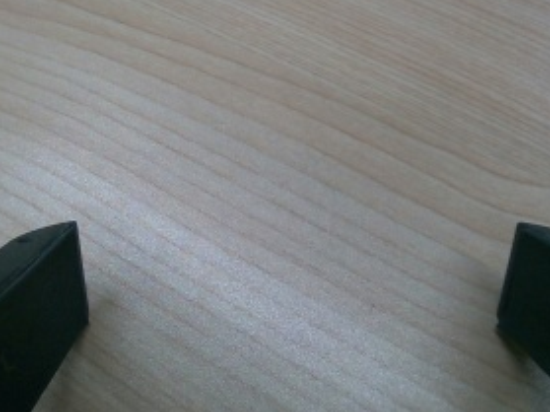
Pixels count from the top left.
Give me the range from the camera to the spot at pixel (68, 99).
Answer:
11.9 cm
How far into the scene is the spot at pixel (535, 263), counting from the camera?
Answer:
7.6 cm
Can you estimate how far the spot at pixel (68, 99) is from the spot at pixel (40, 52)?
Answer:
2.2 cm
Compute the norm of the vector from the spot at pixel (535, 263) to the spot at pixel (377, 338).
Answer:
3.4 cm
